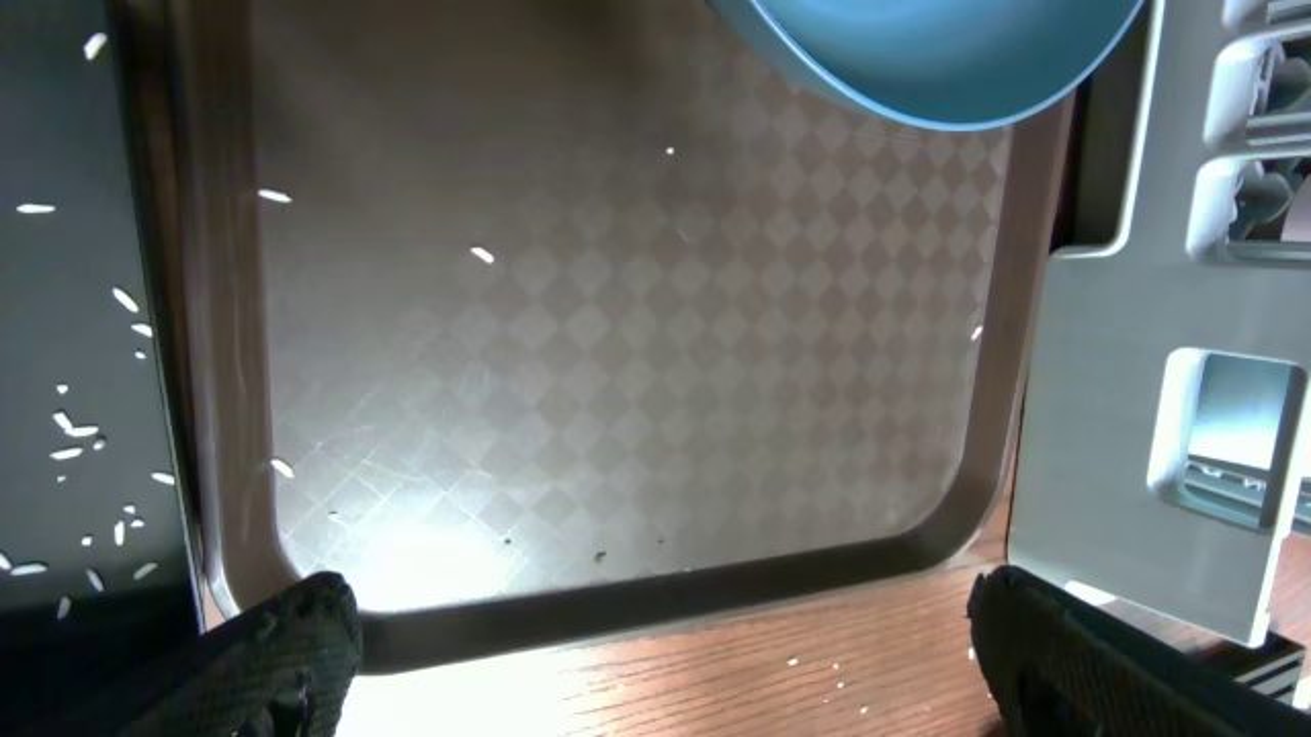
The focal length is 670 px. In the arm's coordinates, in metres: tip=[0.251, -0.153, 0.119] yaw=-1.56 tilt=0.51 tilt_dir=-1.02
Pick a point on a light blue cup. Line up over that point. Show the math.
Light blue cup: at (953, 64)
Spot straight below the gripper: (484, 403)
Offset right in the picture: about 0.163 m
Offset up in the picture: about 0.112 m
Picture right, in the arm's axes = (cos(yaw), sin(yaw)) = (cos(-1.56), sin(-1.56)) = (0.011, -1.000)
Picture up, in the arm's axes = (-sin(yaw), cos(yaw)) = (1.000, 0.011)
Move = offset right * picture right + offset up * picture up = 0.163 * (0.011, -1.000) + 0.112 * (1.000, 0.011) = (0.114, -0.162) m
Goal = tip + move = (0.251, -0.153) + (0.114, -0.162) = (0.365, -0.315) m
Length of the move = sqrt(0.114^2 + (-0.162)^2) = 0.198 m
Lined up already (within 0.02 m)? 0.198 >= 0.02, so no
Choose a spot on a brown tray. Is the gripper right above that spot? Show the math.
Brown tray: at (758, 273)
Spot straight below the gripper: (484, 403)
Offset right in the picture: about 0.097 m
Offset up in the picture: about 0.039 m
Picture right, in the arm's axes = (cos(yaw), sin(yaw)) = (cos(-1.56), sin(-1.56)) = (0.011, -1.000)
Picture up, in the arm's axes = (-sin(yaw), cos(yaw)) = (1.000, 0.011)
Move = offset right * picture right + offset up * picture up = 0.097 * (0.011, -1.000) + 0.039 * (1.000, 0.011) = (0.040, -0.097) m
Goal = tip + move = (0.251, -0.153) + (0.040, -0.097) = (0.291, -0.250) m
Length of the move = sqrt(0.040^2 + (-0.097)^2) = 0.105 m
Lined up (within 0.02 m)? 0.105 >= 0.02, so no
